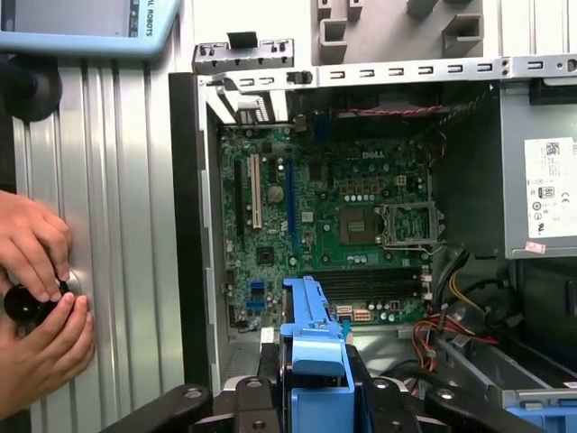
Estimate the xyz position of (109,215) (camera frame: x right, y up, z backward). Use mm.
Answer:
(-227, 8, -450)

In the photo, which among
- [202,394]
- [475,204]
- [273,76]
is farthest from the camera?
[475,204]

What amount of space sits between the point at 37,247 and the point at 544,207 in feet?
1.65

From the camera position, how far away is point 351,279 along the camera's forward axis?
420 mm

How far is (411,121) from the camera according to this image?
1.131 feet

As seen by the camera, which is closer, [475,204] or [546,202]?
[546,202]

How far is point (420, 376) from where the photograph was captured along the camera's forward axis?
0.38 metres

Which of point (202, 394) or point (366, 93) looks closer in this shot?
point (202, 394)

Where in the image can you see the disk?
(311, 326)

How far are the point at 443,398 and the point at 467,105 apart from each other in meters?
0.30

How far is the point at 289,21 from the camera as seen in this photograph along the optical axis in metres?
0.44

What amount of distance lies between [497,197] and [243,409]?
0.28m

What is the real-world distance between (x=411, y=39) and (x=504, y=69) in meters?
0.20

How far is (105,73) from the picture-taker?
1.459 feet

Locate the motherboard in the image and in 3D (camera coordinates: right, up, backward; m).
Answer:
[334, 217], at (0.054, 0.004, -0.424)

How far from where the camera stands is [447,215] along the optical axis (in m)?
0.39

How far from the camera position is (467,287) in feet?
1.42

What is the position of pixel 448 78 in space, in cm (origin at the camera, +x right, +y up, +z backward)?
(11.9, 10.7, -26.4)

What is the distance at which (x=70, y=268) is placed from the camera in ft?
1.49
